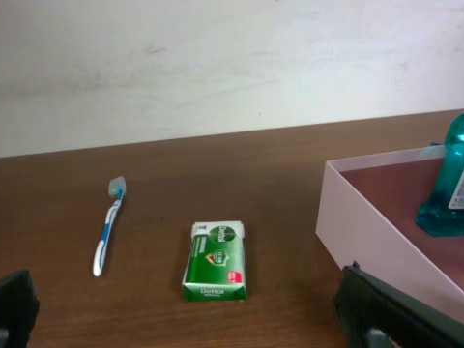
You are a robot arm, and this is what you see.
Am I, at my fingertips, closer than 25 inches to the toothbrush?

yes

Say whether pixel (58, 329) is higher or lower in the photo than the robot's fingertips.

lower

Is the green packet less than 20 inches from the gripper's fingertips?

yes

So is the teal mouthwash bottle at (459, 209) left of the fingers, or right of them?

right

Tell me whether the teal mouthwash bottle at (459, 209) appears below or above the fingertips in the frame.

above

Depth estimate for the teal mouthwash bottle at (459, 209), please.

approx. 11.8 inches

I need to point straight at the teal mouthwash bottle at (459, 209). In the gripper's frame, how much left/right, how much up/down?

10.3 inches to the right; 3.5 inches down

